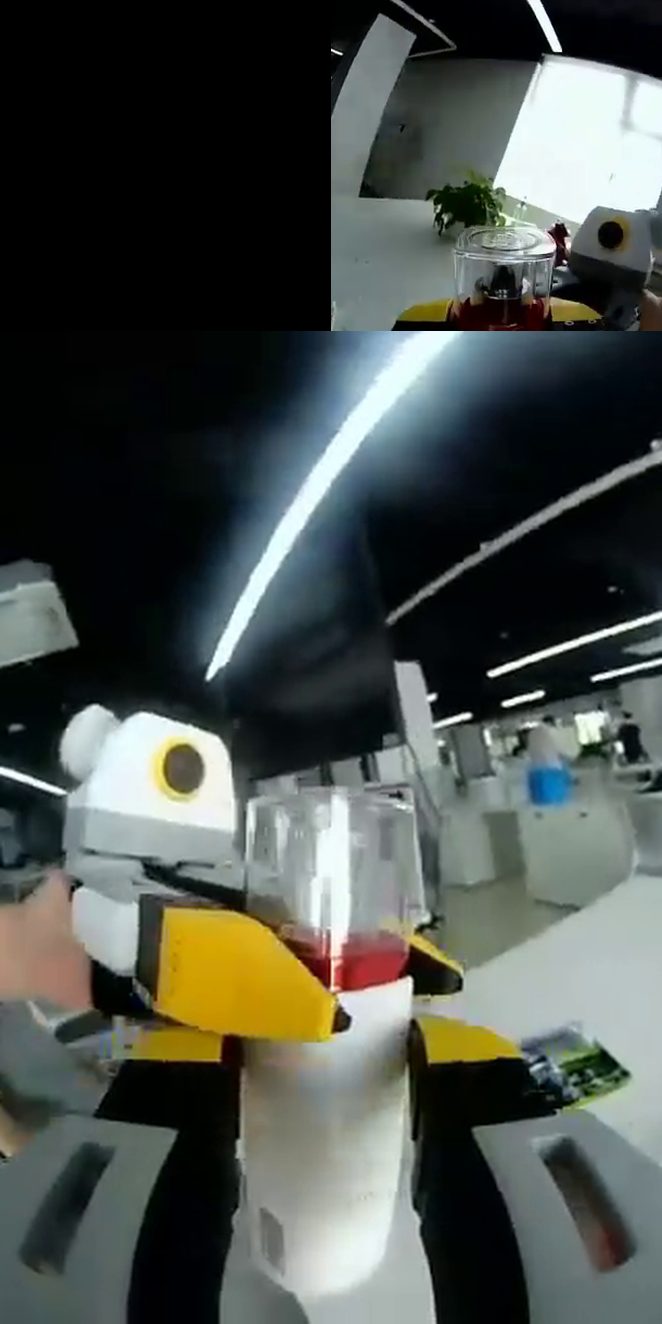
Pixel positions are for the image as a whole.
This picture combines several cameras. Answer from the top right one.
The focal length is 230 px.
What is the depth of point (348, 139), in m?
2.368
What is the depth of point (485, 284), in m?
0.081
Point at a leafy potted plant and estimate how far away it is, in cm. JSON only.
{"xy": [465, 204], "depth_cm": 101.7}
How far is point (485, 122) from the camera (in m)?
2.776
